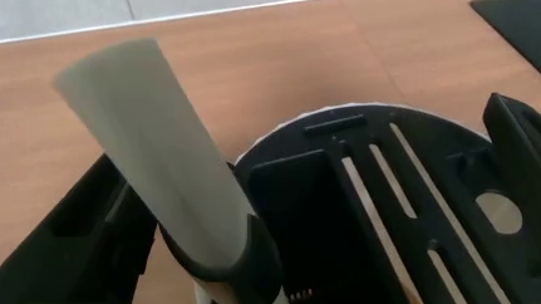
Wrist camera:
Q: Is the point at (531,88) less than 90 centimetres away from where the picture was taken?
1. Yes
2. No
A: 1. Yes
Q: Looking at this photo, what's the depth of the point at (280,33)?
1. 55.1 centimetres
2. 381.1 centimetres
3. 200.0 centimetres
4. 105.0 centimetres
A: 1. 55.1 centimetres
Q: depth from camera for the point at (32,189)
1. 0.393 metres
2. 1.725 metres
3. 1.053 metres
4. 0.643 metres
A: 1. 0.393 metres
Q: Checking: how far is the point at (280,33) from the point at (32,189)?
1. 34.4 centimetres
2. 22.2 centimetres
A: 1. 34.4 centimetres
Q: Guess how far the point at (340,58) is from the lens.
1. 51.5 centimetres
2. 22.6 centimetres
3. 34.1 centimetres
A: 1. 51.5 centimetres
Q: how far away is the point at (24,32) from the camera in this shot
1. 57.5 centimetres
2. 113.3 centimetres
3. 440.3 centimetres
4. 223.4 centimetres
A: 1. 57.5 centimetres
